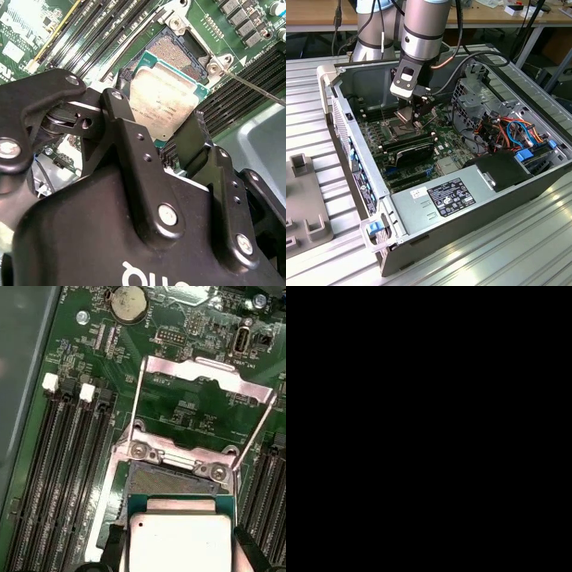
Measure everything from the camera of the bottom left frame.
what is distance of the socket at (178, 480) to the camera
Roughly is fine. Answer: ~0.21 m
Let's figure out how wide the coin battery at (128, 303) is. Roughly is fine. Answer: ~0.02 m
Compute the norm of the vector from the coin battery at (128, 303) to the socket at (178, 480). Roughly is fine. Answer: ~0.10 m
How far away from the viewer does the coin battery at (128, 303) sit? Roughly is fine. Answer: ~0.21 m
